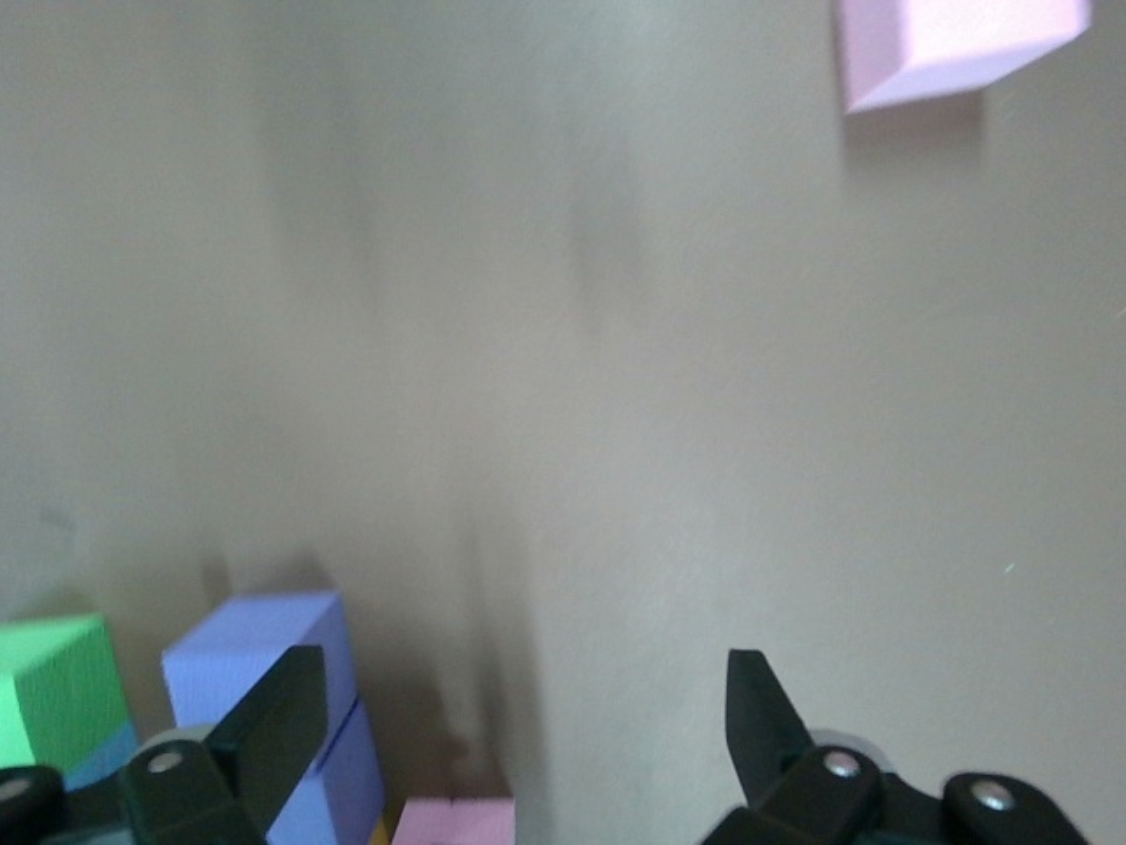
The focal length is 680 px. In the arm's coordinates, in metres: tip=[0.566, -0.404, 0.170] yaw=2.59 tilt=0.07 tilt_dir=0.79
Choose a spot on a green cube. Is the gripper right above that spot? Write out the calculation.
Green cube: at (60, 685)
Spot straight below the gripper: (553, 499)
Offset right in the picture ≈ -0.239 m
Offset up in the picture ≈ -0.081 m
Picture right, in the arm's axes = (cos(yaw), sin(yaw)) = (cos(2.59), sin(2.59)) = (-0.852, 0.524)
Picture up, in the arm's axes = (-sin(yaw), cos(yaw)) = (-0.524, -0.852)
Move = offset right × picture right + offset up × picture up = -0.239 × (-0.852, 0.524) + (-0.081) × (-0.524, -0.852) = (0.246, -0.056) m
Target = tip + move = (0.566, -0.404) + (0.246, -0.056) = (0.812, -0.460) m
Length of the move = √(0.246² + (-0.056)²) = 0.252 m
Lined up (within 0.02 m)? 0.252 ≥ 0.02, so no
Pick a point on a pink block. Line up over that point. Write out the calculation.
Pink block: at (431, 819)
Spot straight below the gripper: (553, 499)
Offset right in the picture ≈ -0.072 m
Offset up in the picture ≈ -0.183 m
Picture right, in the arm's axes = (cos(yaw), sin(yaw)) = (cos(2.59), sin(2.59)) = (-0.852, 0.524)
Picture up, in the arm's axes = (-sin(yaw), cos(yaw)) = (-0.524, -0.852)
Move = offset right × picture right + offset up × picture up = -0.072 × (-0.852, 0.524) + (-0.183) × (-0.524, -0.852) = (0.157, 0.118) m
Target = tip + move = (0.566, -0.404) + (0.157, 0.118) = (0.723, -0.286) m
Length of the move = √(0.157² + 0.118²) = 0.196 m
Lined up before the move (within 0.02 m)? 0.196 ≥ 0.02, so no
